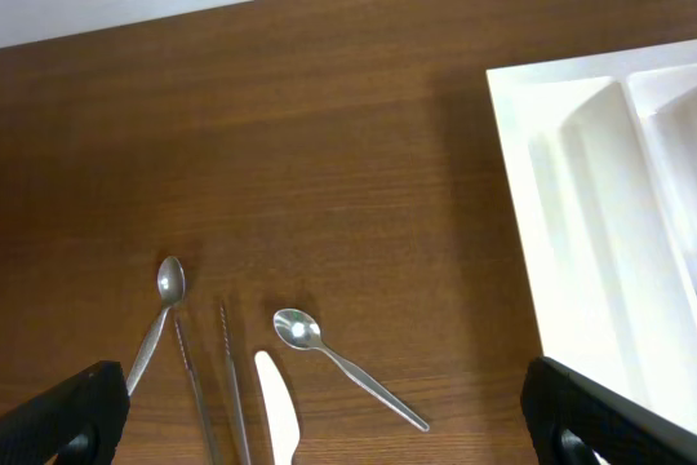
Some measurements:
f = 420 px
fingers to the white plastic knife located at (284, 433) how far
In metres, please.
0.254 metres
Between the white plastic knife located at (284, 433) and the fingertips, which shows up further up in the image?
The fingertips
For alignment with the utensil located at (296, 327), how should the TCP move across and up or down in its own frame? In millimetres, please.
Left by 26 millimetres / down by 142 millimetres
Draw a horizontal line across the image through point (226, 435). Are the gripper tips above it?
Yes
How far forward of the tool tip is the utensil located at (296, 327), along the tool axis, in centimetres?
19.7 centimetres
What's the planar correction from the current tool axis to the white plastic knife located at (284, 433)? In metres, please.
Left by 0.034 metres / down by 0.204 metres
